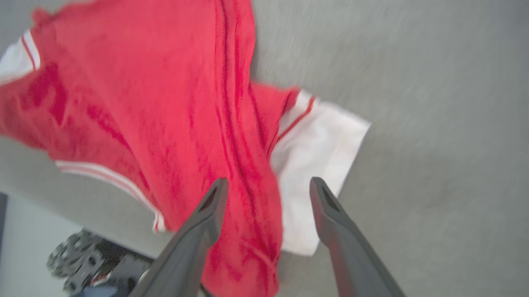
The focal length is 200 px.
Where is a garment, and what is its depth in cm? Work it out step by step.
Location: (144, 102)
Edge pixels: (128, 193), (254, 26)
Size in the image = sqrt((254 - 128)^2 + (193 - 26)^2) = 209 px
Actual size ≈ 20.5 cm
Depth = focal length * actual size / size in the image = 200 * 20.5 / 209 = 19.6 cm
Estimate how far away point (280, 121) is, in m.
0.18
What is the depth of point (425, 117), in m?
0.15
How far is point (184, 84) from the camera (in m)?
0.19
